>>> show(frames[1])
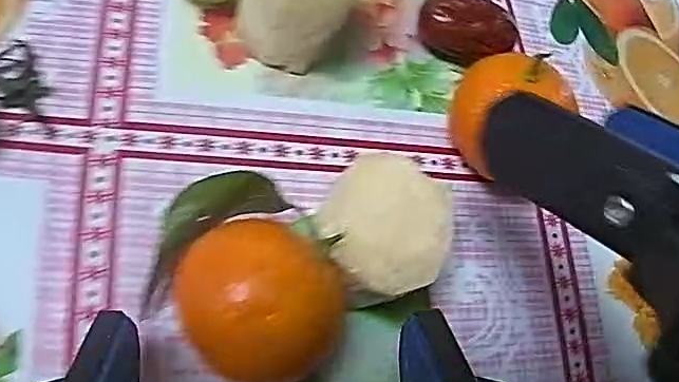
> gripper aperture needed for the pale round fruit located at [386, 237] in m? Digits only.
0.029
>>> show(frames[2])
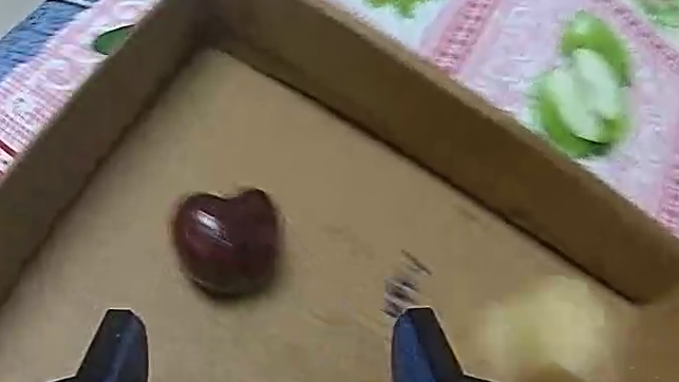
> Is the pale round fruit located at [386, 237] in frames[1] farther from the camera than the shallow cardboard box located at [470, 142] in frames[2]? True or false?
false
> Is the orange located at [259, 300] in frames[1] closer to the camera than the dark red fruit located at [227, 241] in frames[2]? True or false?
true
